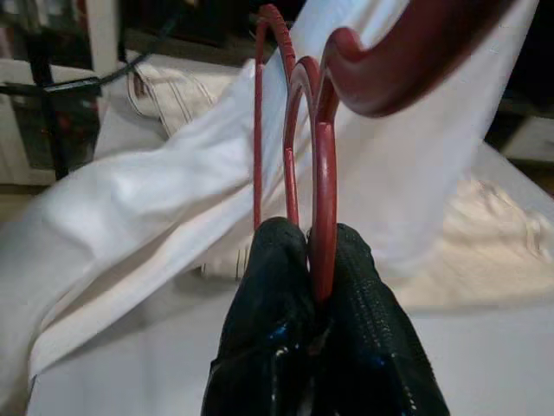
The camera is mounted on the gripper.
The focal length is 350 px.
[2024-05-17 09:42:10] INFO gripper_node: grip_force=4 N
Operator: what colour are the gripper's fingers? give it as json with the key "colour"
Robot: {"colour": "black"}
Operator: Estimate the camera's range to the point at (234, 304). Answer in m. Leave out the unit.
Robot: 0.068
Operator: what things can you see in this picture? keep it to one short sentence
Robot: there are dark gripper fingers, curved red rods, white cloth, some cream fabric and a pale tabletop.
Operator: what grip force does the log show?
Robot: 4 N
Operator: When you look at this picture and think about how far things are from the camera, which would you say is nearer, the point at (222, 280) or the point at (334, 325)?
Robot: point at (334, 325)
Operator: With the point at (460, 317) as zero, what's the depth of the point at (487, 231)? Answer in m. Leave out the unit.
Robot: 0.090
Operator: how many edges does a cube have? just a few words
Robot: twelve edges
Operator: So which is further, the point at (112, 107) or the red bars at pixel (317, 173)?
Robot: point at (112, 107)
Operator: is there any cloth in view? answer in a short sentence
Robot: yes, there's cloth in view.
